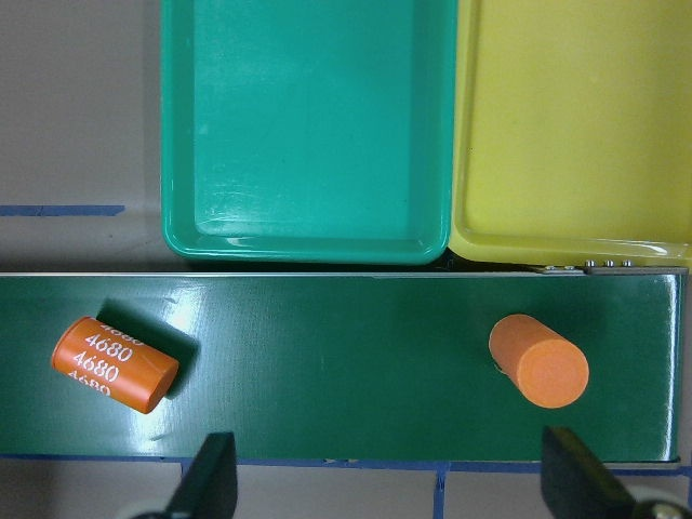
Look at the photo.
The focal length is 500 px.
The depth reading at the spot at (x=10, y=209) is 47.2 centimetres.
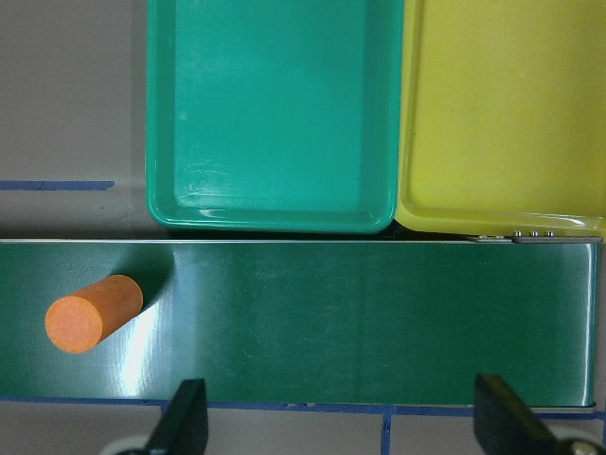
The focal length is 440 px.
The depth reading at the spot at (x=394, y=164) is 43.1 centimetres.
